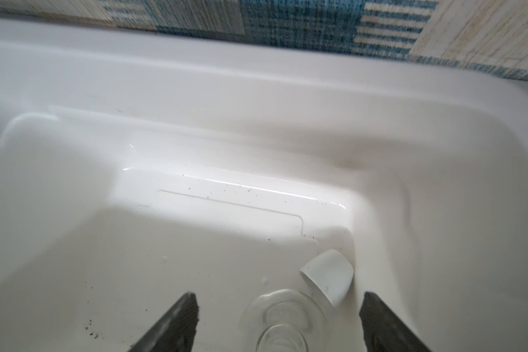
Of the two upright gridlines in a rule-of-thirds overlay, which one, left or right, is more distant from the white bin at [175, 164]?
Answer: Right.
Measured horizontally, which side edge of the photo is a longer distance from the white bin at [175, 164]: left or right?
Answer: Right.
